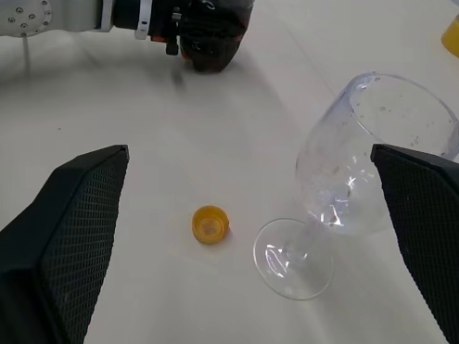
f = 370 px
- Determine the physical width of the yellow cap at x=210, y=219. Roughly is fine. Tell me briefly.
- The span of the yellow cap at x=210, y=219 from edge to edge is 0.03 meters.
